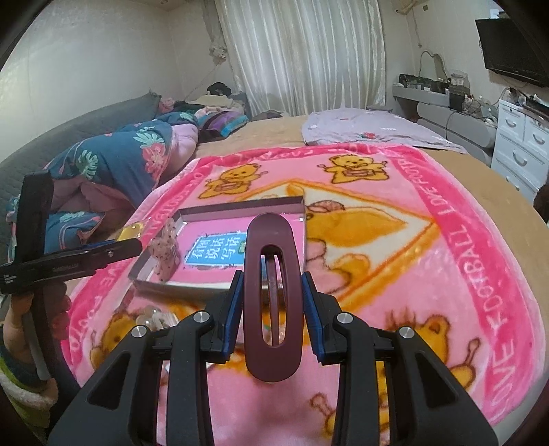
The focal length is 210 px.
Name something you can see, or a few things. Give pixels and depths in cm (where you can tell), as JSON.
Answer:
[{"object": "bow", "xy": [165, 250], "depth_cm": 32.7}, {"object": "maroon oval hair clip", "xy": [273, 343]}]

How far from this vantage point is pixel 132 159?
0.55m

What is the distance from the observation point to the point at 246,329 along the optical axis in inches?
4.06

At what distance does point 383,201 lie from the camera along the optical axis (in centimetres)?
41.4

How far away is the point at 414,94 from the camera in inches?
64.52

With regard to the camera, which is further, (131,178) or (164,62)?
(164,62)

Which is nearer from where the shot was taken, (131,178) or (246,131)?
(131,178)

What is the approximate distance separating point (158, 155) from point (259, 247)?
70.0 centimetres

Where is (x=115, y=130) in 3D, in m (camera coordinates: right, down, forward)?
(-1.281, -0.775, 1.226)

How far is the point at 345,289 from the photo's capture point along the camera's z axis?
10.58 inches

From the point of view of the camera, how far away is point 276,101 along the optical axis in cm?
244.3

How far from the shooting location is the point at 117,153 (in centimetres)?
50.5

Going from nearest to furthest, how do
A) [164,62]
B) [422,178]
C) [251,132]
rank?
[422,178]
[251,132]
[164,62]

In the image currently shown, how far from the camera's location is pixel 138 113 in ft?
4.80

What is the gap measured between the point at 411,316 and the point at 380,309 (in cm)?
4.5

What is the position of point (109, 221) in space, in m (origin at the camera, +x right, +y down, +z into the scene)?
(-0.583, -0.014, 0.589)

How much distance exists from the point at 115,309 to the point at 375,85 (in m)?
3.16

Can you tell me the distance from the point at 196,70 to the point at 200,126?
1.81 metres
